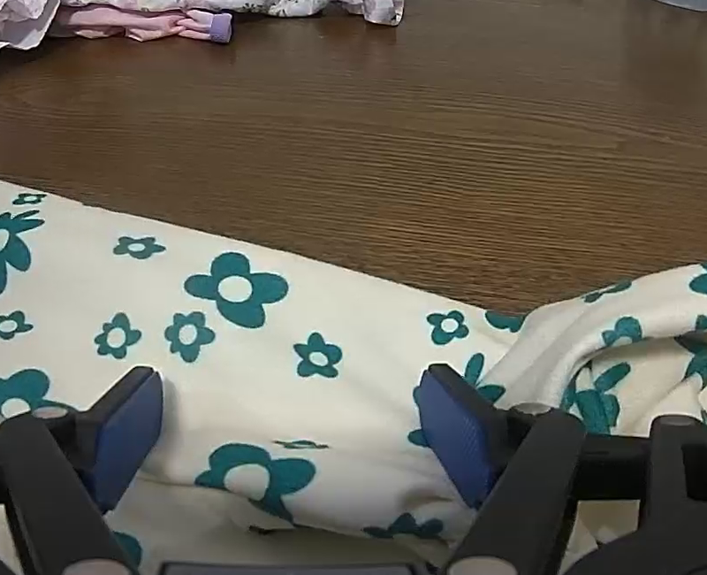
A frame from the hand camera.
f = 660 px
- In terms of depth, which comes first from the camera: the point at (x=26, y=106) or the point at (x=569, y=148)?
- The point at (x=569, y=148).
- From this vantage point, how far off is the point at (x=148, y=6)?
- 39.6 cm.
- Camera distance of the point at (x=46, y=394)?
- 15.8 cm.
